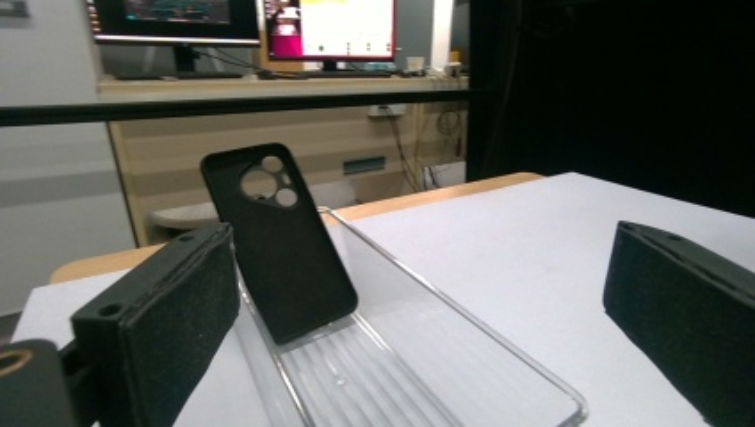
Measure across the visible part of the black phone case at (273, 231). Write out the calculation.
Physical span ≈ 16.5 cm
Edges: (236, 150), (318, 326)
Span in the image = √((318 - 236)² + (326 - 150)²) = 194 px
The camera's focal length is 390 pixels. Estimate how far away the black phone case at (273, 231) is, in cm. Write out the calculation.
Depth = focal length × physical span / span in the image = 390 × 16.5 / 194 = 33.2 cm
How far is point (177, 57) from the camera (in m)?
1.640
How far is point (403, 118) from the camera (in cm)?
176.1
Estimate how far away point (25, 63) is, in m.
1.021
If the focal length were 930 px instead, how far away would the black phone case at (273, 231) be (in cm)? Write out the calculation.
Depth = focal length × physical span / span in the image = 930 × 16.5 / 194 = 79.1 cm
